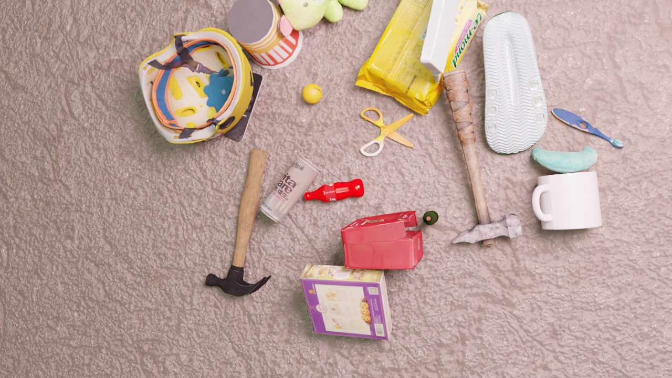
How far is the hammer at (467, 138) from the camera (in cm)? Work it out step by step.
Edges: (462, 70), (471, 243)
True size parallel to the image plane ≈ 30.9 cm
Apparent size = √((471 - 462)² + (243 - 70)²) = 173 px
Focal length ≈ 480 px
Distance from the camera = focal length × true size / apparent size = 480 × 30.9 / 173 = 85.7 cm
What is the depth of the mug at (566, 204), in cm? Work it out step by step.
Edges: (531, 200), (599, 200)
True size parallel to the image plane ≈ 11.4 cm
Apparent size = 599 - 531 = 68 px
Distance from the camera = focal length × true size / apparent size = 480 × 11.4 / 68 = 80.5 cm
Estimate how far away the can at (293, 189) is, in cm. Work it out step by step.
Edges: (311, 162), (268, 217)
True size parallel to the image plane ≈ 13.9 cm
Apparent size = √((311 - 268)² + (217 - 162)²) = 70 px
Distance from the camera = focal length × true size / apparent size = 480 × 13.9 / 70 = 95.3 cm
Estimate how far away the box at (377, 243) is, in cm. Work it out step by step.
Edges: (342, 240), (422, 240)
True size parallel to the image plane ≈ 14.4 cm
Apparent size = 422 - 342 = 80 px
Distance from the camera = focal length × true size / apparent size = 480 × 14.4 / 80 = 86.4 cm
